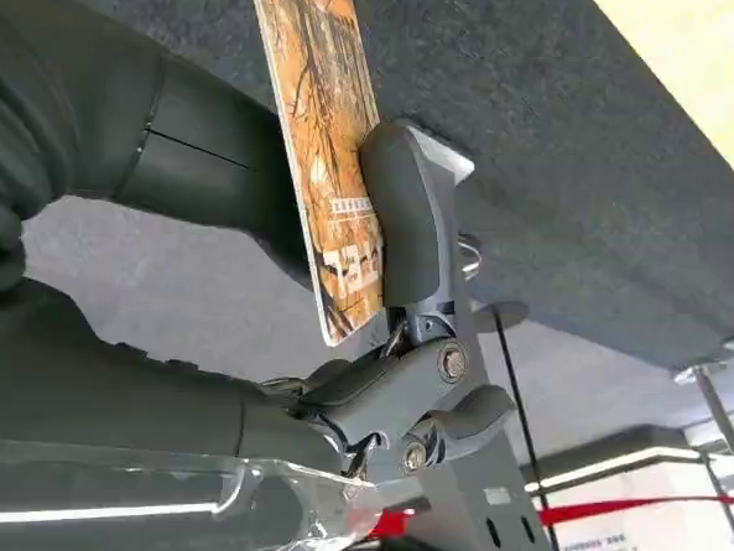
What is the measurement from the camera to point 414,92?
123.5 centimetres

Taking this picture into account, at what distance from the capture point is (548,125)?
1.366 m

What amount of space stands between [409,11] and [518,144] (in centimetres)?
51.1

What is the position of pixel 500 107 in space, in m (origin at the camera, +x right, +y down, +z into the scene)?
(0.330, -0.415, 1.299)

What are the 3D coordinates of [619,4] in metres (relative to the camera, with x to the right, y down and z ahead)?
(0.127, -0.137, 0.260)

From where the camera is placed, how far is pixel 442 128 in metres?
1.340

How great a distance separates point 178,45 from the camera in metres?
1.036

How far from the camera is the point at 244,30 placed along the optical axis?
1032 millimetres

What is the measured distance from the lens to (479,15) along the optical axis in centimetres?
107.8

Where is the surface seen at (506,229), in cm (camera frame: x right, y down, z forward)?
(47.1, -15.4, 177.6)

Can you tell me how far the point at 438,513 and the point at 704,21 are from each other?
88.9 cm

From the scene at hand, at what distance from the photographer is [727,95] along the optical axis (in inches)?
12.62

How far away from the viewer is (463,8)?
106.1 centimetres

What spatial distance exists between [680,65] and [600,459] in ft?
17.006

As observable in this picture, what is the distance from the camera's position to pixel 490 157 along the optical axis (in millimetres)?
1456
